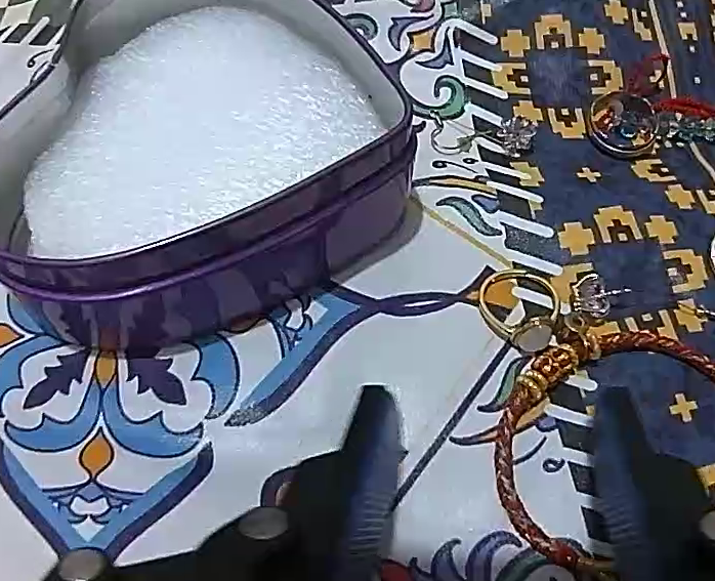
<question>Please report the distance between the lens and the point at (340, 46). No need to be exact.</question>
<answer>Seen from the camera, the point at (340, 46) lies at a depth of 141 mm.</answer>
<question>what is distance of the point at (421, 107) to the camera
No need to be exact.</question>
<answer>The image puts the point at (421, 107) at a depth of 173 mm.</answer>
<question>Which sits further from the lens, the point at (677, 176) or the point at (397, 512)?</question>
<answer>Between the point at (397, 512) and the point at (677, 176), the one lying at greater depth is the point at (677, 176).</answer>
<question>Depth of the point at (493, 353) from the viewer? No need to be exact.</question>
<answer>The point at (493, 353) sits 135 mm from the camera.</answer>
<question>depth of the point at (234, 327)
No need to be exact.</question>
<answer>Along the camera's viewing axis, the point at (234, 327) is 138 mm out.</answer>
<question>does the point at (624, 36) exceed 400 mm in distance from the camera
Reply YES or NO.</question>
<answer>NO</answer>
<question>Between the point at (234, 327) and the point at (421, 107), how far is it? No need to be exact.</question>
<answer>The segment joining the point at (421, 107) and the point at (234, 327) has a length of 83 mm.</answer>
